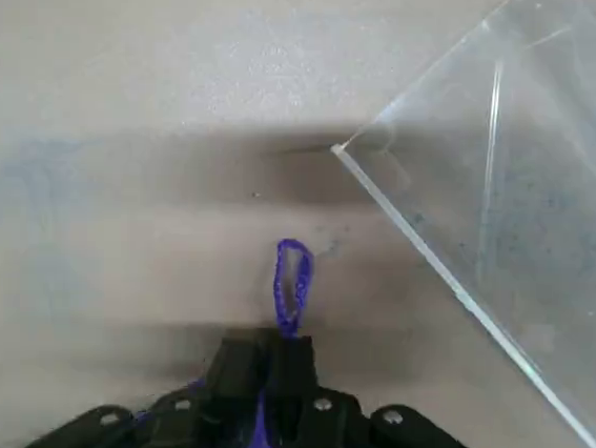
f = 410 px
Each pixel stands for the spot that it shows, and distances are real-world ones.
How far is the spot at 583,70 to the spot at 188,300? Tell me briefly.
Straight line: 7 inches.
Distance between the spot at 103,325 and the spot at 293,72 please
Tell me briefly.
Around 5 inches, point to point.
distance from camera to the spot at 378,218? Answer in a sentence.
It's roughly 6 inches from the lens.
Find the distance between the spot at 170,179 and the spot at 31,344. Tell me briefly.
~4 inches
